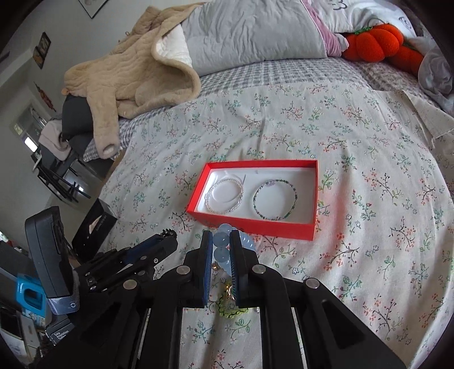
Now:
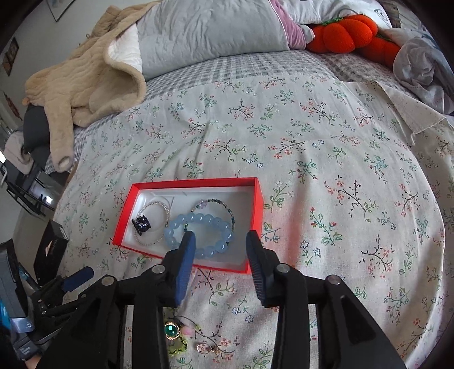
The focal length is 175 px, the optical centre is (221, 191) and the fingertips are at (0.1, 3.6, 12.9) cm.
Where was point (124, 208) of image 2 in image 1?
[198, 183]
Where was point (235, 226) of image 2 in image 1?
[297, 200]
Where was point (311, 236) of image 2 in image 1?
[353, 211]
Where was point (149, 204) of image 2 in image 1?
[221, 181]
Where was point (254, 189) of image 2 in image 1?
[316, 169]
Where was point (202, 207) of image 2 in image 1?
[270, 184]
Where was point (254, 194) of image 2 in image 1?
[317, 171]
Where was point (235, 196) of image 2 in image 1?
[299, 175]
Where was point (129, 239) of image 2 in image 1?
[201, 210]
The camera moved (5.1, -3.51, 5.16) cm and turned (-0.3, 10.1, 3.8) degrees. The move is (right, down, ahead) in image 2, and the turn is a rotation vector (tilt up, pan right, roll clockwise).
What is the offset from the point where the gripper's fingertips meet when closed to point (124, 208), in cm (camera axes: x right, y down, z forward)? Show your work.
In image 1: (198, 183)
Lens distortion: too large to triangulate
Depth ~ 22.0 cm
Right of the camera ~ -13.7 cm
Down from the camera ~ 2.3 cm
Offset = (right, down, depth) - fingertips = (-13.7, 2.3, 22.0) - (0.1, 3.6, 12.9) = (-13.8, -1.3, 9.1) cm
Between the fingers? no
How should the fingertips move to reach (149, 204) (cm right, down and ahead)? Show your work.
In image 1: (221, 181)
Lens distortion: too large to triangulate
Depth ~ 23.4 cm
Right of the camera ~ -10.4 cm
Down from the camera ~ 1.8 cm
Offset = (right, down, depth) - fingertips = (-10.4, 1.8, 23.4) - (0.1, 3.6, 12.9) = (-10.5, -1.8, 10.5) cm
Between the fingers? no
